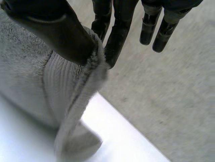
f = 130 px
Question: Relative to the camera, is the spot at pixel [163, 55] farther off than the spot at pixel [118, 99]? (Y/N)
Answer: N

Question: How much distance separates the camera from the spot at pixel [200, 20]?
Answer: 21.8 inches

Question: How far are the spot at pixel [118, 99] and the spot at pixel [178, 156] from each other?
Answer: 14.5 inches

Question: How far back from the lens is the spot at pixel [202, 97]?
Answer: 21.4 inches

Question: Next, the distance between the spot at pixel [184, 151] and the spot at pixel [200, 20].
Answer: 22.2 inches

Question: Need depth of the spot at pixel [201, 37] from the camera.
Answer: 21.6 inches

